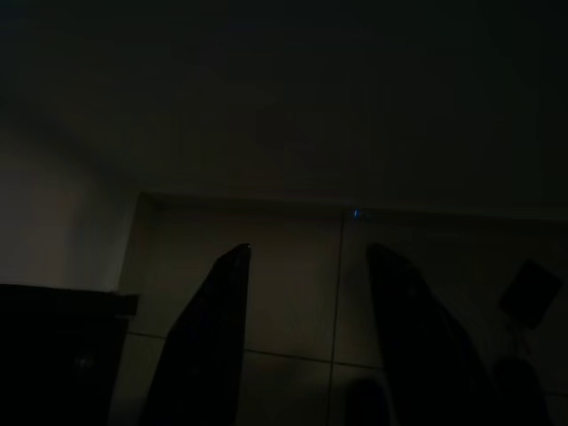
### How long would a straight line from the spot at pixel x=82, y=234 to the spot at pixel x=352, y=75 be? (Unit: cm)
About 46.0 centimeters, straight-line.

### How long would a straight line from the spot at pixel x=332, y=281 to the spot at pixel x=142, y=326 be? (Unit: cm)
About 37.6 centimeters, straight-line.

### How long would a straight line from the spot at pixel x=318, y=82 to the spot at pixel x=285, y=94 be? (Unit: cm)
About 3.5 centimeters, straight-line.

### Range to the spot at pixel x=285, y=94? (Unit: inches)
I'd say 12.6 inches.

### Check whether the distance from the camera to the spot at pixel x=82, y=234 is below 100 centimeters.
yes

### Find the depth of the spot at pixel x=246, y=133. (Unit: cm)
40.3 centimeters from the camera.

